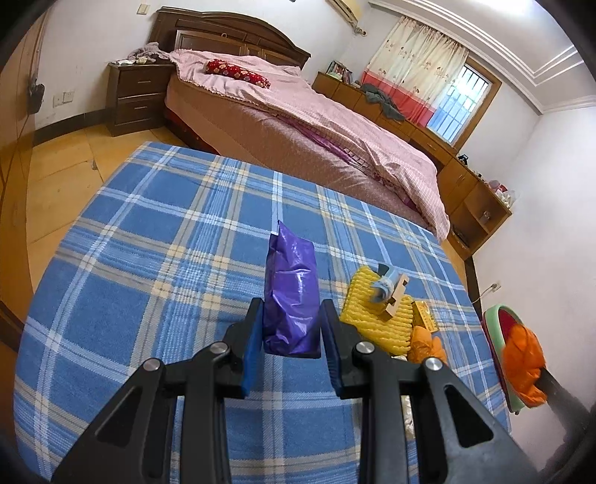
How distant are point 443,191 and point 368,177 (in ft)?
7.832

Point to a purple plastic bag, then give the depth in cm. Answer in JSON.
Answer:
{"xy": [291, 294], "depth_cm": 11.5}

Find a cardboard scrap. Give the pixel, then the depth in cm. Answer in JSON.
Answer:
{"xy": [395, 299], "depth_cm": 20.2}

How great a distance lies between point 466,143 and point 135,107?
150.41 inches

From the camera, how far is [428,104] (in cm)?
237.0

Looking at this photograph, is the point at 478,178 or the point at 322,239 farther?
the point at 478,178

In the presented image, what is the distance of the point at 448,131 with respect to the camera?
2592 mm

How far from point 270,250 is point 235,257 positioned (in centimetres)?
6.7

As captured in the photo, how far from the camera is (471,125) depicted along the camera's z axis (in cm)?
220.9

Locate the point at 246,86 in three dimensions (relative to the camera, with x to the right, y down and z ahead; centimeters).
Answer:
(-26.8, -87.7, 101.8)

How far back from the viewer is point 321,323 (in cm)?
10.8

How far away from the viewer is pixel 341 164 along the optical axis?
2.766 feet

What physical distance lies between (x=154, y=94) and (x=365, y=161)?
1.440 m

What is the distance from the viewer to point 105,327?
0.336 ft

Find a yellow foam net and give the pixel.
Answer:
[373,313]

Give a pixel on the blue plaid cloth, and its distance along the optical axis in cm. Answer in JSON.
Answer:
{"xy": [157, 231], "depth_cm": 17.1}

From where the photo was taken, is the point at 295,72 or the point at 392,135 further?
the point at 295,72

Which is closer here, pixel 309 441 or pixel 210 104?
pixel 309 441

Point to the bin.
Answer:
[492, 324]

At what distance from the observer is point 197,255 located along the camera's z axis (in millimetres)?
174

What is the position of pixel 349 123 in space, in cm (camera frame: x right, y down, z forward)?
(35.0, -79.6, 130.3)

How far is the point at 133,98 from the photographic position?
979mm

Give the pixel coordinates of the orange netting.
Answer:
[525,365]
